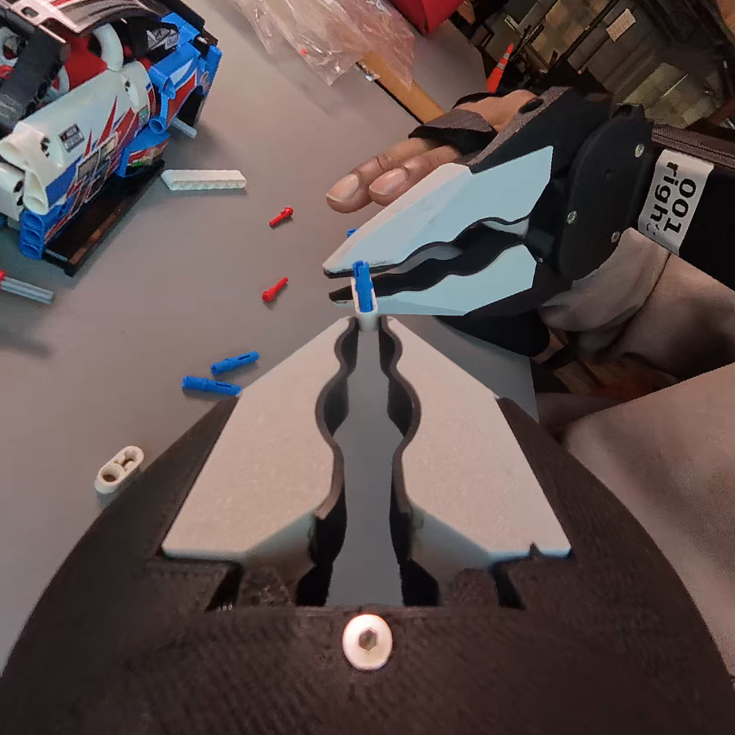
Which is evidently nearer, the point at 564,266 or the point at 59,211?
the point at 59,211

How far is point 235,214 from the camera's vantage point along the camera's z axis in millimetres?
251

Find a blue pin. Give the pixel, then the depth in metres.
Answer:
(361, 279), 0.140 metres

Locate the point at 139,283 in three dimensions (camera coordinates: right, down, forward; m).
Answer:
(-0.103, -0.039, 0.187)

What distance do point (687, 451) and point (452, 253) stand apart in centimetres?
19.0

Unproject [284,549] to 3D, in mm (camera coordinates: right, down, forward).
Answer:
(-13, 29, 67)

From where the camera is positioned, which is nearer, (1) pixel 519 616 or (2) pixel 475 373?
(1) pixel 519 616

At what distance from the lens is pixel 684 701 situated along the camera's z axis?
4.9cm

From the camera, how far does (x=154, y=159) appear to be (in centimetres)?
21.7

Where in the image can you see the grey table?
(12, 524)

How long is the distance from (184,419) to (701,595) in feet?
0.870

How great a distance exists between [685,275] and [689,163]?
0.197m

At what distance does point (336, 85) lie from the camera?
18.58 inches

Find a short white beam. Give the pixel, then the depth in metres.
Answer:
(367,312), 0.138 metres

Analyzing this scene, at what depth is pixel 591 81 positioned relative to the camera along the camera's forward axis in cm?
372.4

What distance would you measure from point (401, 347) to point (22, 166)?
13.8 cm

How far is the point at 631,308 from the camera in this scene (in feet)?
1.126

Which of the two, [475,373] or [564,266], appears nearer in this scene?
[564,266]

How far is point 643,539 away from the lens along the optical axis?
0.067 metres

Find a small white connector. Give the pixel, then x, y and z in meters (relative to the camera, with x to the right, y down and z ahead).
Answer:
(119,469), at (-0.082, 0.033, 0.138)

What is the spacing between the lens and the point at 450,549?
0.222ft
